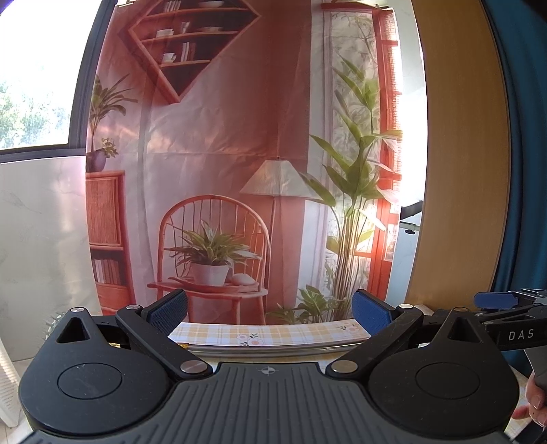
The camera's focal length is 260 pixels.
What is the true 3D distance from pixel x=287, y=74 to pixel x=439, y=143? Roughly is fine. 575 millimeters
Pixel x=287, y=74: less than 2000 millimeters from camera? yes
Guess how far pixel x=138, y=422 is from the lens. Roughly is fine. 38 millimeters
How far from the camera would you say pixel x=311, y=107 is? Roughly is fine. 808 millimeters
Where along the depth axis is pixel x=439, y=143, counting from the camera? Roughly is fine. 678 millimeters
